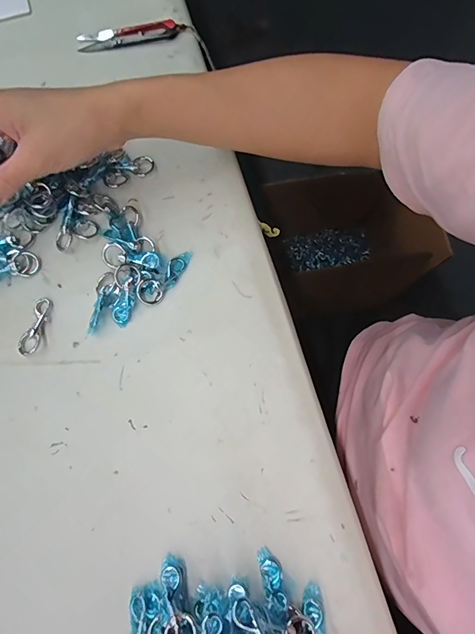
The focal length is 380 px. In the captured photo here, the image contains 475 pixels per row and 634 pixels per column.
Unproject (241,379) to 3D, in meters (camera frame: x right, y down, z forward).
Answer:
(0.003, 0.052, 0.315)

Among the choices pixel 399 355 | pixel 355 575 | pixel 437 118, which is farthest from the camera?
pixel 399 355

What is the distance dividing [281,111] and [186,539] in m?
0.336

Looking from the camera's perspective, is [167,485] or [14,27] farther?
[14,27]

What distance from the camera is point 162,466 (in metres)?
0.305

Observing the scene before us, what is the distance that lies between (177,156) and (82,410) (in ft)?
0.819

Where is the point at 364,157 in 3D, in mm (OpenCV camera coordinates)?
(105, -132, 315)

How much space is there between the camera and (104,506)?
29.8 centimetres

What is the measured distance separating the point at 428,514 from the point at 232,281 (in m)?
0.239

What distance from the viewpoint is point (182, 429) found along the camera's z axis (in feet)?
1.015

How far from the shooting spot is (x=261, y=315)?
0.326 meters

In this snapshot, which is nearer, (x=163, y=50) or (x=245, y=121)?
(x=245, y=121)

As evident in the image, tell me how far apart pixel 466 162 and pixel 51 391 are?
0.345 metres

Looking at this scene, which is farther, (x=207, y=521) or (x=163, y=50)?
(x=163, y=50)

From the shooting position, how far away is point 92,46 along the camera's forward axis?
1.348ft

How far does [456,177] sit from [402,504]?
0.862ft

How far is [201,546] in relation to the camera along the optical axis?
289 mm

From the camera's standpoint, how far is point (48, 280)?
1.133 feet

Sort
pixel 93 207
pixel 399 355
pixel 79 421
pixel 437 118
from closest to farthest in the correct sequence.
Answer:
pixel 437 118, pixel 79 421, pixel 93 207, pixel 399 355

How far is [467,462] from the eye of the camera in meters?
0.231

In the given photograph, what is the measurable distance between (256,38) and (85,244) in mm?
1628

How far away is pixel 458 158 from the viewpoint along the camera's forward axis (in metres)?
0.225

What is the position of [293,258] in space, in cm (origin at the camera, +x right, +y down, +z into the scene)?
(16.4, -17.1, 112.1)
